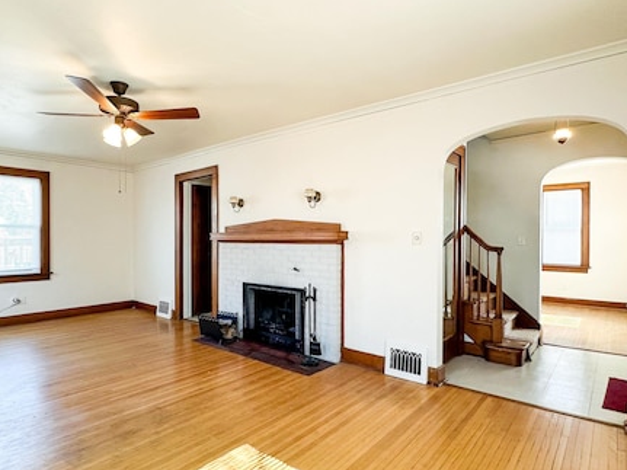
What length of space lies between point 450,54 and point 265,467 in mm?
3197

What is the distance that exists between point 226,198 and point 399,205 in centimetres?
273

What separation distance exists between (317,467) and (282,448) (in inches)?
12.1

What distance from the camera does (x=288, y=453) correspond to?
2456 mm

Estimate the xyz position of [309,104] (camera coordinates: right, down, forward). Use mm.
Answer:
(-74, -1333, 4151)

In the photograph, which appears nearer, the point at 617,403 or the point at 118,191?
the point at 617,403

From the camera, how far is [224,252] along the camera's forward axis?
18.5 feet

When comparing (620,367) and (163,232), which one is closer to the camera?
(620,367)

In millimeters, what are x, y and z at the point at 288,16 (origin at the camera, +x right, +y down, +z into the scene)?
(-175, -1364, 2563)

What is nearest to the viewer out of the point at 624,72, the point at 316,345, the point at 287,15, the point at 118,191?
the point at 287,15

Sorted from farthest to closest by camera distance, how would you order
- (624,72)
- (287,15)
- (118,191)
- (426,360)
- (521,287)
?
(118,191)
(521,287)
(426,360)
(624,72)
(287,15)

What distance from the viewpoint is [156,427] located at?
270 centimetres

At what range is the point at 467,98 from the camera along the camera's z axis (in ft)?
12.2

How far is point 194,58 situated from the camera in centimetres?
305

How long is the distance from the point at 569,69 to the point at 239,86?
2.65m

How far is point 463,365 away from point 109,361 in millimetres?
3950

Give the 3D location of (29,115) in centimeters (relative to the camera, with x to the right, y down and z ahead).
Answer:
(-319, -133, 419)

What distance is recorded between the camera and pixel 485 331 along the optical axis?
473 centimetres

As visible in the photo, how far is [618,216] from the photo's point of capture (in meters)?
8.12

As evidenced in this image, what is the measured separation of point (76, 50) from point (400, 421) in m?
3.67

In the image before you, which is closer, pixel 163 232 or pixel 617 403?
pixel 617 403

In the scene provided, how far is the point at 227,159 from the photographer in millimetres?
5718

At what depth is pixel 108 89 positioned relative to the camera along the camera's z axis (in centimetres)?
351
